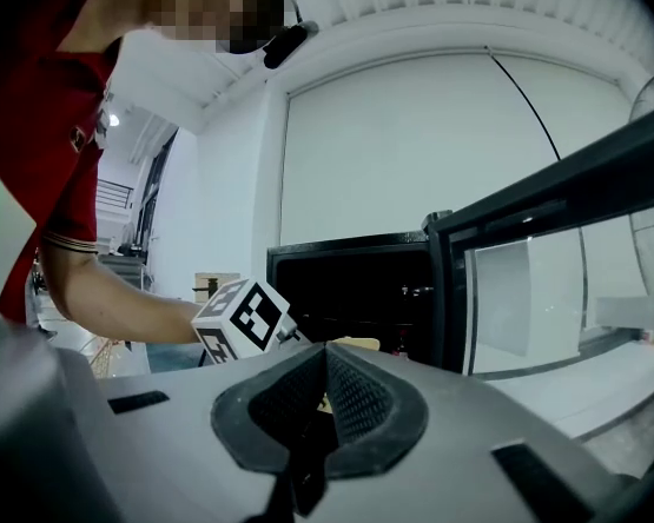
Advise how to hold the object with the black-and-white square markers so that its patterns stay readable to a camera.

Avoid covering the printed markers

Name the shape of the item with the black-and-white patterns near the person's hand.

Roughly a cube with cut corners

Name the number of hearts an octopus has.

Three

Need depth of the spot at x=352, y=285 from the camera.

It's 0.392 metres away.

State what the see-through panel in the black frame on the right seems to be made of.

Glass or clear plastic

